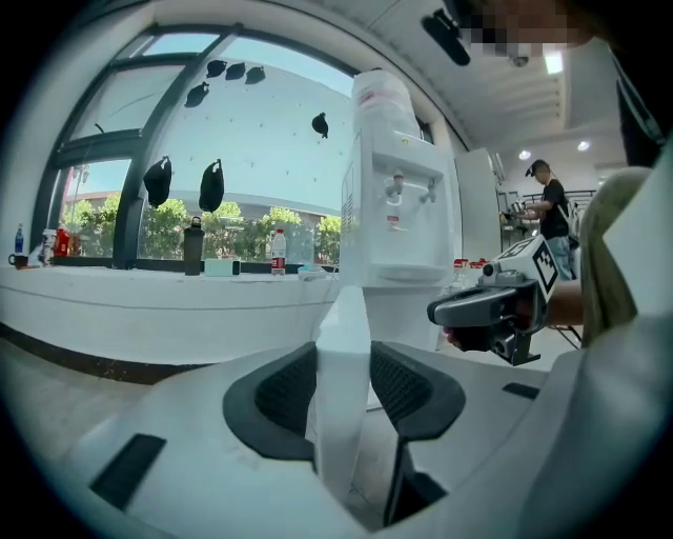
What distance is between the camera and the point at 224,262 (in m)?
0.56

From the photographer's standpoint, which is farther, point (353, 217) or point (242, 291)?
point (242, 291)

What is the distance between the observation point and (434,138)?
1.66 metres

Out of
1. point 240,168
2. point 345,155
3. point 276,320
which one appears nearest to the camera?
point 276,320

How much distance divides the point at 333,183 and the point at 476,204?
1.57 metres

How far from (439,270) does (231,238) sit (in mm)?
901

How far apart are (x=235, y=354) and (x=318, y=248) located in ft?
2.37

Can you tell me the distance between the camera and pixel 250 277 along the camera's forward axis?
1.842 feet

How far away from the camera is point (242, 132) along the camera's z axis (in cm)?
67.7

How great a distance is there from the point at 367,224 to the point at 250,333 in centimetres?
50.8

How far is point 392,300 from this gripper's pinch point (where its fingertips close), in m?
0.31

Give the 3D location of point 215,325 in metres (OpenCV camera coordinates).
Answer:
(-0.404, 0.189, 0.418)

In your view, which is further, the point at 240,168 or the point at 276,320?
the point at 240,168

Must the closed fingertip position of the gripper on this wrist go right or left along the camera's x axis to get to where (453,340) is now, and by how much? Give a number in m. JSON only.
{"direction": "right", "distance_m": 0.153}

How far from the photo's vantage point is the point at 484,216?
51.11 inches

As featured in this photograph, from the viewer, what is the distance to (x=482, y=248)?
1329 millimetres

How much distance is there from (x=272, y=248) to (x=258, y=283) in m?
0.27

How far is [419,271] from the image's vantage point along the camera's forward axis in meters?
0.36

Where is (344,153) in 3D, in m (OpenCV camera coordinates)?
(0.031, -0.865, 1.052)

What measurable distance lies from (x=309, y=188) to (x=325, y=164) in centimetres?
23.3

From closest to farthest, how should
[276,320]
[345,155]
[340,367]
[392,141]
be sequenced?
[340,367], [392,141], [276,320], [345,155]

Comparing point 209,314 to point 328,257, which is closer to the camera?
point 209,314

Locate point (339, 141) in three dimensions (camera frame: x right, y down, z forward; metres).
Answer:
(-0.009, -0.955, 1.022)

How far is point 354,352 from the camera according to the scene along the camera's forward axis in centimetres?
9.4

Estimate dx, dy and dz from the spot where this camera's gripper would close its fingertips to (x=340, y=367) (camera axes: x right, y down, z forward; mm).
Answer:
(-8, 14, -15)

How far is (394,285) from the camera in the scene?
0.37 meters

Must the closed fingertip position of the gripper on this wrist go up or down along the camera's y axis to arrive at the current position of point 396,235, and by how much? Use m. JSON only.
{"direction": "up", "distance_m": 0.138}
